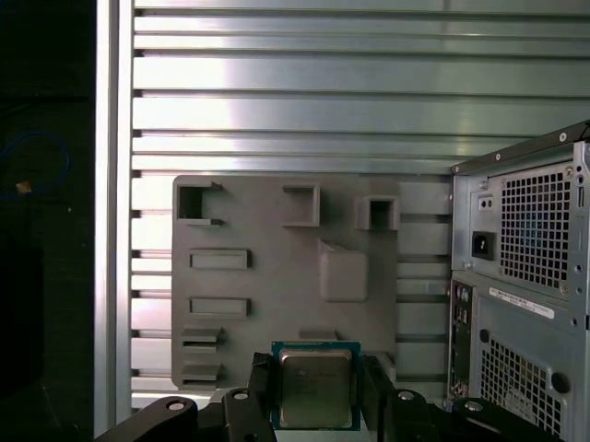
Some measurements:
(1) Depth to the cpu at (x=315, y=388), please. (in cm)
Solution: 14.8
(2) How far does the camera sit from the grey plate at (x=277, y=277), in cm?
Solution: 35.3
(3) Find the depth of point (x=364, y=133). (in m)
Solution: 0.358
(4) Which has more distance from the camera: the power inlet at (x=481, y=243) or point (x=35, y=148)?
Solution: point (x=35, y=148)
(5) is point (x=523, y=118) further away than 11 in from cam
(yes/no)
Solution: yes
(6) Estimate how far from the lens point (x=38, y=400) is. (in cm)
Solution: 121.9
